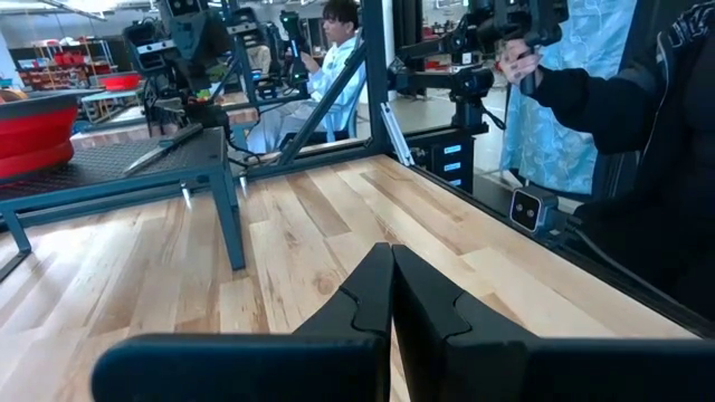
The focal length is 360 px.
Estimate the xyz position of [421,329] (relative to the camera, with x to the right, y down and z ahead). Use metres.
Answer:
(0.013, 0.025, 0.073)

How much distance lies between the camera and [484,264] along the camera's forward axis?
400 mm

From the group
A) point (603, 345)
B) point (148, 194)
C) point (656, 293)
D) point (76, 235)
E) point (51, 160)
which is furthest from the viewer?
point (148, 194)

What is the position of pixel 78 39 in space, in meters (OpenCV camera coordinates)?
(-3.226, -1.891, 4.109)

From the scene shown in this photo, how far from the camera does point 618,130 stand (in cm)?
53.1

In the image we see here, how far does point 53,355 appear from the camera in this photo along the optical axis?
33.8 centimetres

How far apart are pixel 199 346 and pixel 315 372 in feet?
0.039

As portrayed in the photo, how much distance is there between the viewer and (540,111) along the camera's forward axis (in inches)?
96.62

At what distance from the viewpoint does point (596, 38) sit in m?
2.070

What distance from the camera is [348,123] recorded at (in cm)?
242.5

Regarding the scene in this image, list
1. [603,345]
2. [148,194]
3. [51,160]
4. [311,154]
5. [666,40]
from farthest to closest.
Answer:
[311,154] > [148,194] > [666,40] > [51,160] > [603,345]

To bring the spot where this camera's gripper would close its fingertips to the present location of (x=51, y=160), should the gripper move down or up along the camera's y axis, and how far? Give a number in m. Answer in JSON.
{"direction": "up", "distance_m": 0.069}

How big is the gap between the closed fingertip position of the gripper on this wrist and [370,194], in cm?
50.8

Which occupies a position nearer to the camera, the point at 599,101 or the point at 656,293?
the point at 656,293

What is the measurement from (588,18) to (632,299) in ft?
7.750

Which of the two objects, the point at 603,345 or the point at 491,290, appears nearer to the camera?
the point at 603,345

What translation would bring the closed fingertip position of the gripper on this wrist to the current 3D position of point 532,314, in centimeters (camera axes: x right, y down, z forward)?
(14.5, 8.0, 21.3)

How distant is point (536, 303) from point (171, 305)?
374mm

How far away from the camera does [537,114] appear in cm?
247.7

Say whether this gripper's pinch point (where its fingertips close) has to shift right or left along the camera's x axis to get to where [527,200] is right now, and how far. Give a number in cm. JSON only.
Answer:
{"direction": "right", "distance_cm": 19.0}

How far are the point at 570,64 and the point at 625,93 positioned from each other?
2.087 m

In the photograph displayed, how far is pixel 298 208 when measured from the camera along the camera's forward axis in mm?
592

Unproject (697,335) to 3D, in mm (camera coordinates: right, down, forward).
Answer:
(267, 104, 283)

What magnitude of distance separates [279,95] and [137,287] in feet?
5.774

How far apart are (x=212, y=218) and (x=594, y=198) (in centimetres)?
246.1

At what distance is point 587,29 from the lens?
2098mm
